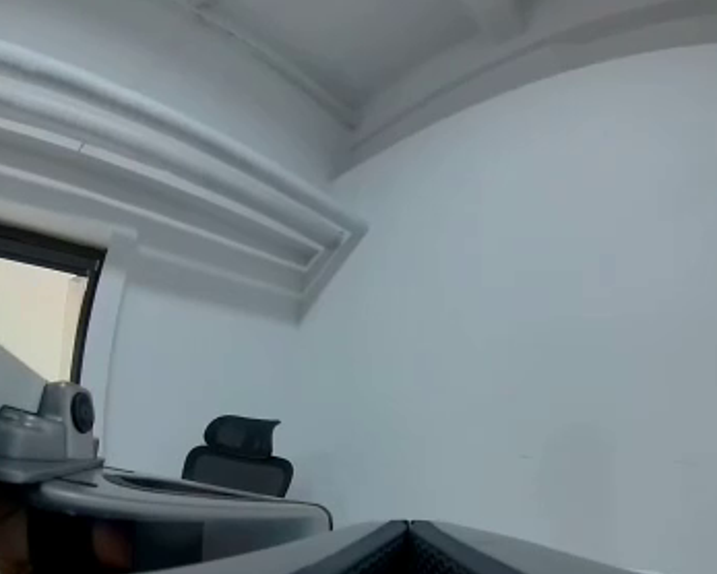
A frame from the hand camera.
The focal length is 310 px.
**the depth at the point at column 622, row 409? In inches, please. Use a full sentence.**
Seen from the camera, the point at column 622, row 409 lies at a depth of 24.0 in.

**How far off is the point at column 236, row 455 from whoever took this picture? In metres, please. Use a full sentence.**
Relative to the camera, the point at column 236, row 455 sits at a depth of 1.102 m.

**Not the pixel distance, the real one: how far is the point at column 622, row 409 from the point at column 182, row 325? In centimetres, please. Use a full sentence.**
The straight-line distance between the point at column 622, row 409 and the point at column 182, row 325 is 173.3 cm.

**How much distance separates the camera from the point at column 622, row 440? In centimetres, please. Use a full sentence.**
Looking through the camera, the point at column 622, row 440 is about 57.8 cm away.

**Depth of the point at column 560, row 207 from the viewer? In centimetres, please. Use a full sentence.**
From the viewpoint of this photo, the point at column 560, row 207 is 94.9 cm away.

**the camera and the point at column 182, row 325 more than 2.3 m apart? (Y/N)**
N

